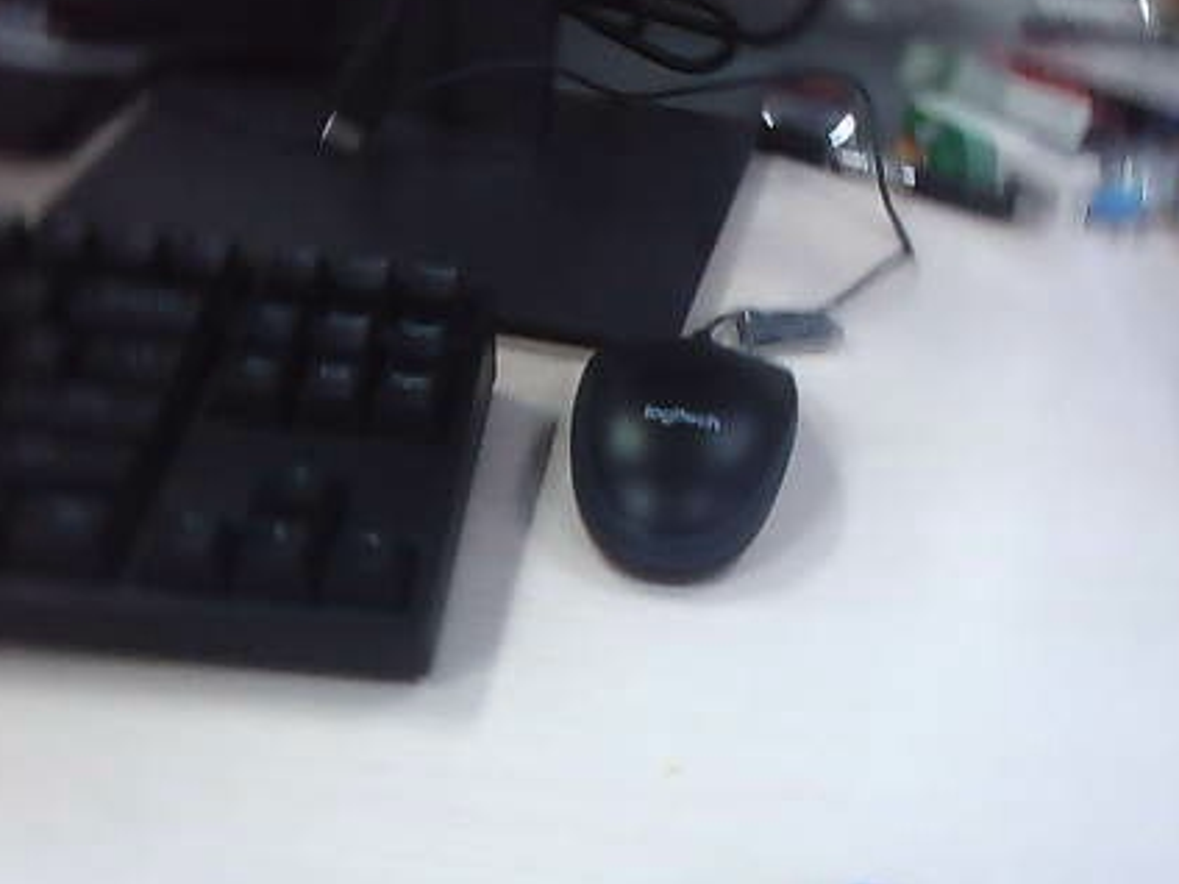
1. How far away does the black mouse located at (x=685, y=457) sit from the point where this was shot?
Looks like 0.323m.
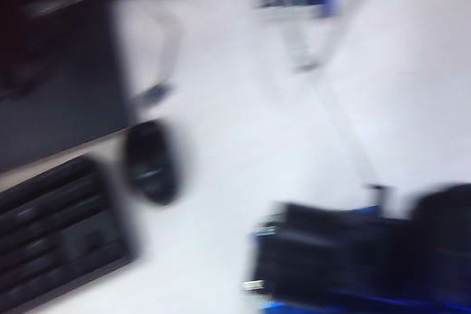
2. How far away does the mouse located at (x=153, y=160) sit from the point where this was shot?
Looks like 0.473m.
